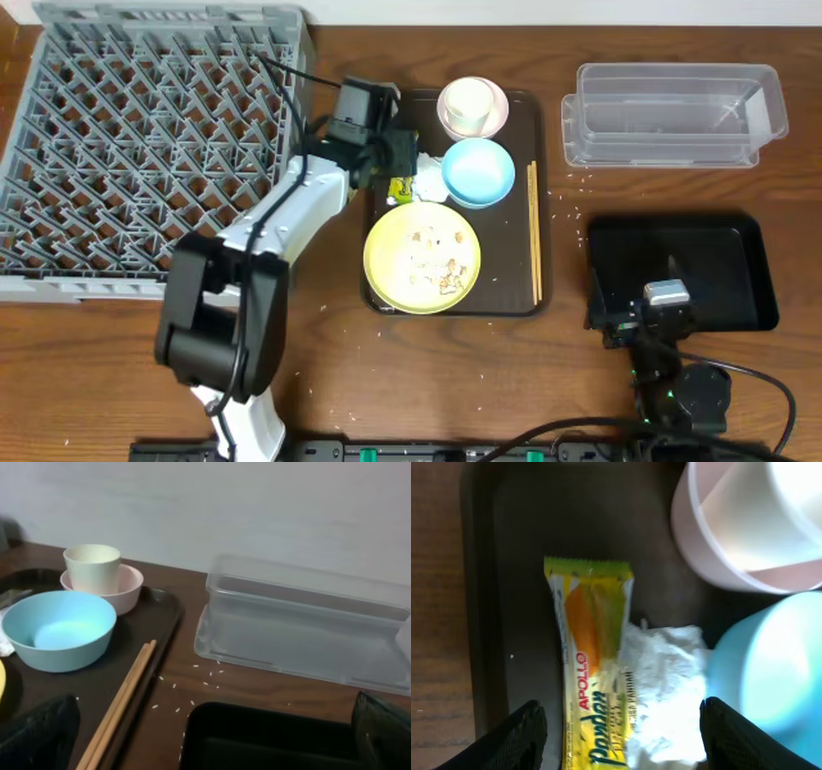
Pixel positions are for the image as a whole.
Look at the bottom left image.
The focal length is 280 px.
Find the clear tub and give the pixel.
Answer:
(325, 624)

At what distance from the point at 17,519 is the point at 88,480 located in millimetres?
203

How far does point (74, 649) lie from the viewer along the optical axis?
0.961 ft

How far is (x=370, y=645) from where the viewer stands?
13.64 inches

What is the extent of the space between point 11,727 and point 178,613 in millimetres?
373

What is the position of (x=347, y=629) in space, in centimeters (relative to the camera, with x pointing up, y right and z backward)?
(-1.6, 17.2, -33.2)

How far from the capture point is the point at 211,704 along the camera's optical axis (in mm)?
266

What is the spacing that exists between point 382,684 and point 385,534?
32.1 centimetres

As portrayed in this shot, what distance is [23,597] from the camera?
0.431 metres

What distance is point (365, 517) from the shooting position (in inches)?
20.39

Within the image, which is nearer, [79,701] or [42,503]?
[79,701]

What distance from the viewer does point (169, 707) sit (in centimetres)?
29.7

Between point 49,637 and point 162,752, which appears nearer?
point 162,752

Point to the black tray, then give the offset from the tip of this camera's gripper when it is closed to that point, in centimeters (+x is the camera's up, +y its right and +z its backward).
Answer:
(282,736), offset (-8.2, 7.3, -17.1)

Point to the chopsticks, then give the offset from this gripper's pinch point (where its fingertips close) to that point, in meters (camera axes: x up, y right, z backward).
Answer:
[124,701], offset (-0.053, -0.084, -0.189)

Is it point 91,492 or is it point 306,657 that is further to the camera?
point 91,492

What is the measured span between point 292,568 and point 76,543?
483mm

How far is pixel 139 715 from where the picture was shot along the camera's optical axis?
28.4 centimetres

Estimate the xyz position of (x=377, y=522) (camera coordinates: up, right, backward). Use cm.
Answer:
(18.0, 32.9, -52.0)

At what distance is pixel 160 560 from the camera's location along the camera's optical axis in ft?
2.044
